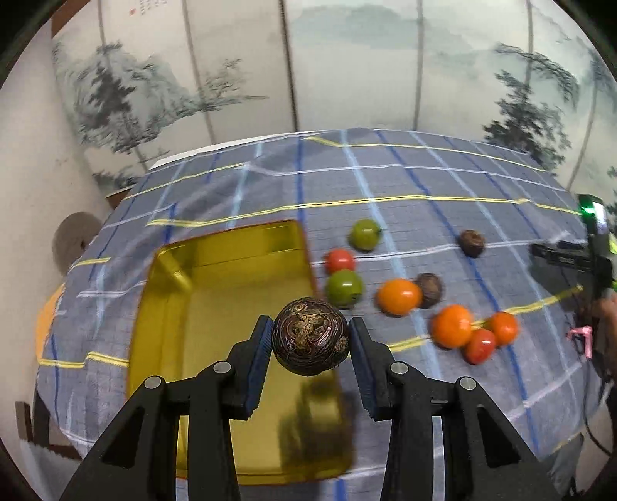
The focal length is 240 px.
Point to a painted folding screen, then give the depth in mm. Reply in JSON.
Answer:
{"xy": [308, 58], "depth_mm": 611}

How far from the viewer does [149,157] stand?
3.420ft

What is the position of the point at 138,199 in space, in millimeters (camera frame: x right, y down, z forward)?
(-388, -139, 425)

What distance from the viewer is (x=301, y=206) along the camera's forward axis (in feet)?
1.11

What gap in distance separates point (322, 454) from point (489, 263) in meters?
0.29

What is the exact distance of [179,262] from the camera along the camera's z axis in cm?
25.9

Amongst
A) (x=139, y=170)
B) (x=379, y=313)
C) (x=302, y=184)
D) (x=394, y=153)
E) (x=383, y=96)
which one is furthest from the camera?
(x=139, y=170)

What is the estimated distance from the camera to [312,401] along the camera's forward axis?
17.3 cm

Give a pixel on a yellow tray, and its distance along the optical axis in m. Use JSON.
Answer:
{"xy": [236, 278], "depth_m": 0.261}

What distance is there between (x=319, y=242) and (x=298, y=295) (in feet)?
0.26

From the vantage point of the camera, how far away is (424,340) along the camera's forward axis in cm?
19.6

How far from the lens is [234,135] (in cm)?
95.8

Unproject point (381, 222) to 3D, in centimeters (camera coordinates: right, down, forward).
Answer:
(9.7, -5.1, 30.4)

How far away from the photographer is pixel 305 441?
0.15 metres

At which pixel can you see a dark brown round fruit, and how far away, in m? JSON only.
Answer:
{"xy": [311, 336], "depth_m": 0.098}

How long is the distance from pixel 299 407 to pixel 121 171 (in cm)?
163.3

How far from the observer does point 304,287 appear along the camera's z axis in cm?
24.9

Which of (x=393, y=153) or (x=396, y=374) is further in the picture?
(x=393, y=153)

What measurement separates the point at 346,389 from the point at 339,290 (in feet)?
0.29

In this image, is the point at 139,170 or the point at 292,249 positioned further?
the point at 139,170
